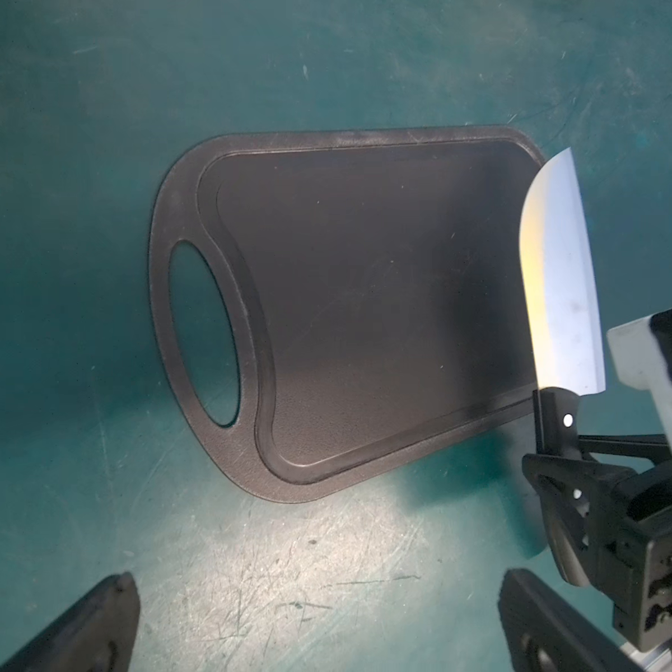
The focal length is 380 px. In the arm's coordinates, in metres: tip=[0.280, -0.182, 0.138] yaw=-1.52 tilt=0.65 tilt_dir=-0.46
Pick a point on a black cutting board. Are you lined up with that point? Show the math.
Black cutting board: at (352, 234)
Where the gripper would land if it went straight down: (245, 470)
Offset right in the picture ≈ 0.063 m
Offset up in the picture ≈ 0.133 m
Picture right, in the arm's axes = (cos(yaw), sin(yaw)) = (cos(-1.52), sin(-1.52)) = (0.051, -0.999)
Picture up, in the arm's axes = (-sin(yaw), cos(yaw)) = (0.999, 0.051)
Move = offset right × picture right + offset up × picture up = 0.063 × (0.051, -0.999) + 0.133 × (0.999, 0.051) = (0.136, -0.056) m
Target = tip + move = (0.280, -0.182) + (0.136, -0.056) = (0.416, -0.238) m
Length of the move = √(0.136² + (-0.056)²) = 0.147 m
Lined up (within 0.02 m)? 0.147 ≥ 0.02, so no
